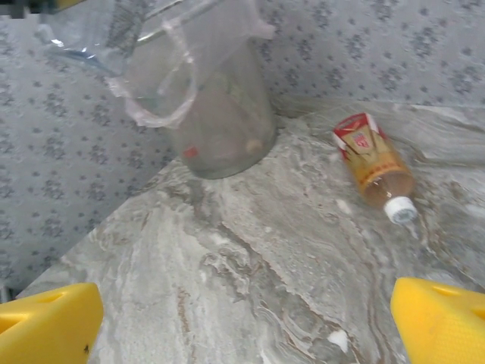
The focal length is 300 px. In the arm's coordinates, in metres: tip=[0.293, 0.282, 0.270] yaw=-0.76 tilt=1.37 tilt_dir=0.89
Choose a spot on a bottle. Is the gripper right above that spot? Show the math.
Bottle: at (384, 181)
Going straight down, the gripper lands: below the picture
Gap right in the picture: about 0.109 m
Gap up in the picture: about 0.225 m
Picture right, in the arm's axes = (cos(yaw), sin(yaw)) = (cos(-0.76), sin(-0.76)) = (0.725, -0.689)
Picture up, in the arm's axes = (-sin(yaw), cos(yaw)) = (0.689, 0.725)
Move = gap right * picture right + gap up * picture up = 0.109 * (0.725, -0.689) + 0.225 * (0.689, 0.725) = (0.234, 0.088) m
Goal = tip + move = (0.293, 0.282) + (0.234, 0.088) = (0.527, 0.370) m
Distance to move = sqrt(0.234^2 + 0.088^2) = 0.250 m
Lined up (within 0.02 m)? 0.250 >= 0.02, so no
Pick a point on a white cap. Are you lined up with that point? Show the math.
White cap: at (399, 208)
Going straight down, the gripper lands: below the picture
Gap right in the picture: about 0.111 m
Gap up in the picture: about 0.190 m
Picture right, in the arm's axes = (cos(yaw), sin(yaw)) = (cos(-0.76), sin(-0.76)) = (0.725, -0.689)
Picture up, in the arm's axes = (-sin(yaw), cos(yaw)) = (0.689, 0.725)
Move = gap right * picture right + gap up * picture up = 0.111 * (0.725, -0.689) + 0.190 * (0.689, 0.725) = (0.211, 0.061) m
Goal = tip + move = (0.293, 0.282) + (0.211, 0.061) = (0.504, 0.343) m
Distance to move = sqrt(0.211^2 + 0.061^2) = 0.220 m
Lined up (within 0.02 m)? 0.220 >= 0.02, so no
